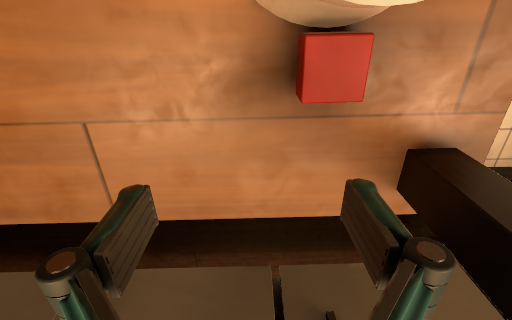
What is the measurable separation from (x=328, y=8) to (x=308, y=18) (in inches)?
0.79

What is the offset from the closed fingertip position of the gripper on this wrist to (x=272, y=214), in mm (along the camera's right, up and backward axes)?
(22, -41, -162)

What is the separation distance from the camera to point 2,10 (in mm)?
199

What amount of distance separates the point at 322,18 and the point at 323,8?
0.015 m

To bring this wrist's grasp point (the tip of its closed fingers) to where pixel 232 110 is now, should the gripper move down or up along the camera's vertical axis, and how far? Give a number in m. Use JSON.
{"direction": "up", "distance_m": 0.066}

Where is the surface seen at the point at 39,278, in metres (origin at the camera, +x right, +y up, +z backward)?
(-0.067, -0.037, -0.080)

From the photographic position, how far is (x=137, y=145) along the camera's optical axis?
0.833 feet

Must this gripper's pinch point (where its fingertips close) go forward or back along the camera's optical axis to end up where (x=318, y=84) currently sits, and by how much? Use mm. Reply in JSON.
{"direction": "forward", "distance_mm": 65}

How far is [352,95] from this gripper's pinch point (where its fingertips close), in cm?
12.7

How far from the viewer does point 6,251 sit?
1.471 meters

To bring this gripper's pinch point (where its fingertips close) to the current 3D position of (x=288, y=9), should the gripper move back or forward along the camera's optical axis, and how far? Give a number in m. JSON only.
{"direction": "forward", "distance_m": 0.045}

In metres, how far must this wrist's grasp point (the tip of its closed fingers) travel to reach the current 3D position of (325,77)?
0.118

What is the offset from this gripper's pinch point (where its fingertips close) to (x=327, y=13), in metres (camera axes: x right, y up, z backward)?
(0.051, 0.119, -0.039)

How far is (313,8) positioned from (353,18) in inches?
1.41

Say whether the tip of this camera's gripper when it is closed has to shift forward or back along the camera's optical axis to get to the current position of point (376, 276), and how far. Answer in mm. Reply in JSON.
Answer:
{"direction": "back", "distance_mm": 34}

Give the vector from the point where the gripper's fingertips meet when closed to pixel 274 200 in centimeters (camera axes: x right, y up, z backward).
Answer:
(2.4, -2.4, -15.3)

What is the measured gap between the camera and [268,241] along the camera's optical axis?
57.63 inches

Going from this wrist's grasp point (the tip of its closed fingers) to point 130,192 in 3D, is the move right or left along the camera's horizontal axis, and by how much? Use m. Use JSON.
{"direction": "left", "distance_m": 0.054}

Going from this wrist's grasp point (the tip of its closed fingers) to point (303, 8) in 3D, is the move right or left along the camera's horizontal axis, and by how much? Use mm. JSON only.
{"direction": "right", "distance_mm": 35}

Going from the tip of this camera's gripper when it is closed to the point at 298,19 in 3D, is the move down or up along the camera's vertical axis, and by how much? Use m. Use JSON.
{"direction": "up", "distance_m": 0.123}
